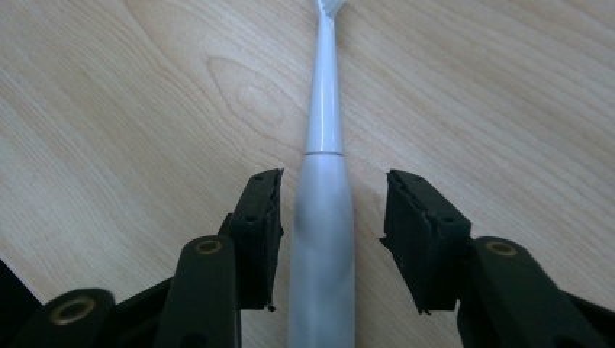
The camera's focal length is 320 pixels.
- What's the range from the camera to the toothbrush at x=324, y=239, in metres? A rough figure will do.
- 0.11 metres
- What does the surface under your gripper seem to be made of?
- Wood or wood laminate
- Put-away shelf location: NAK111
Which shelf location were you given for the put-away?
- The shelf location is NAK111.
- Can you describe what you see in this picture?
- A pale toothbrush lies on a light wood-grain surface between my two black gripper fingers.
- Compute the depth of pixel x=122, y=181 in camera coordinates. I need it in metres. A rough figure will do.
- 0.14 metres
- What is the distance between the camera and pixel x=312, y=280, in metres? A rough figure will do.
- 0.11 metres
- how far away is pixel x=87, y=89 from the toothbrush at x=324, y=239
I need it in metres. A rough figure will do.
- 0.13 metres
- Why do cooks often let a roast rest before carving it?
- Resting helps the meat hold on to its juices when it's cut.
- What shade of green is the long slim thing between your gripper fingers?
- It's not green; it's whitish.
